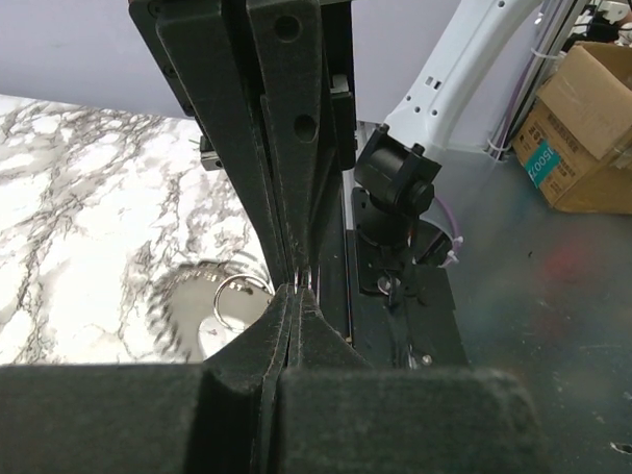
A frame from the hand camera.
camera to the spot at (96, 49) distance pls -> Around 672 millimetres.
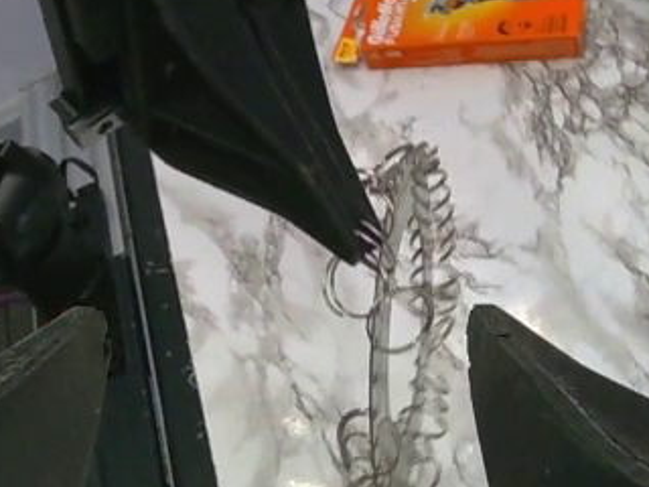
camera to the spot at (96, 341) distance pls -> Around 139 millimetres.
